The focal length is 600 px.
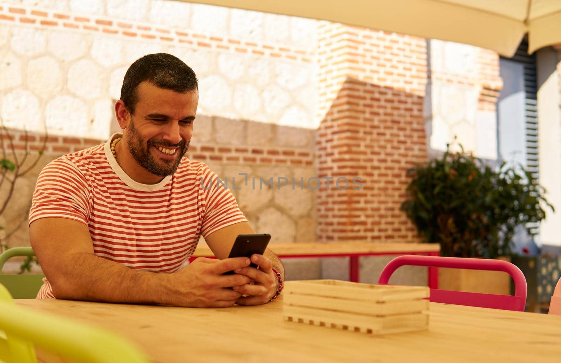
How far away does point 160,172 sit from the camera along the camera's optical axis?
1.85 metres

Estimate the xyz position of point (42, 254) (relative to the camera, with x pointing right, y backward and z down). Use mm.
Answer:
(-608, -1526, 186)

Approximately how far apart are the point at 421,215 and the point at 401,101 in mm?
1138

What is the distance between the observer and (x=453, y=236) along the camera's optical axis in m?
5.82

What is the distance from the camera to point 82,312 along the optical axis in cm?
126

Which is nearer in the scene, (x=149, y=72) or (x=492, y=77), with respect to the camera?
(x=149, y=72)

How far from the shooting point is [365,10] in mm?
2596

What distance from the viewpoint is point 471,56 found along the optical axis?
659 centimetres

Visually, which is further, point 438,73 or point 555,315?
point 438,73

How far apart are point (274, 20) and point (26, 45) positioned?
2.16 m

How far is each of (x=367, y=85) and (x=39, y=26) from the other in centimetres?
289

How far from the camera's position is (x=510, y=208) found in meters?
5.84

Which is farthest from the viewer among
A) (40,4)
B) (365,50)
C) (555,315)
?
(365,50)

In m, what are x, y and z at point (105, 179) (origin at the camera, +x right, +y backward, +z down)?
(-0.53, -1.81, -0.01)

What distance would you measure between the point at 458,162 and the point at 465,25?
11.1ft

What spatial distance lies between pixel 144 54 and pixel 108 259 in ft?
11.5

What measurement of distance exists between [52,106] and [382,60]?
3.03m

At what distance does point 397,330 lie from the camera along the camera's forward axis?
3.43 ft

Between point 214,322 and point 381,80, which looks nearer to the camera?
point 214,322

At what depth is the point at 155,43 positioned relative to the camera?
16.3 feet

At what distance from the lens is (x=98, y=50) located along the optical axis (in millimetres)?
4750

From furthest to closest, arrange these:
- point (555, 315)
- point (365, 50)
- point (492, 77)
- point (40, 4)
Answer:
point (492, 77)
point (365, 50)
point (40, 4)
point (555, 315)

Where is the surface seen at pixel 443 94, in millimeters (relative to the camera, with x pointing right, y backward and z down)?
(1724, -6316, -913)
